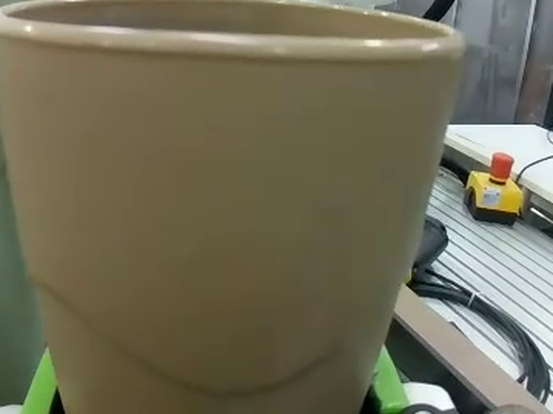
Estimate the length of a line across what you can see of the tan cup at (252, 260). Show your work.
True size ≈ 5.9 cm
Edge pixels: (25, 260), (410, 260)
Size in pixels = 410 - 25 = 385 px
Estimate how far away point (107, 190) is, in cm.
6.4
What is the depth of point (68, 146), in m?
0.064
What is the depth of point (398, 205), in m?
0.072
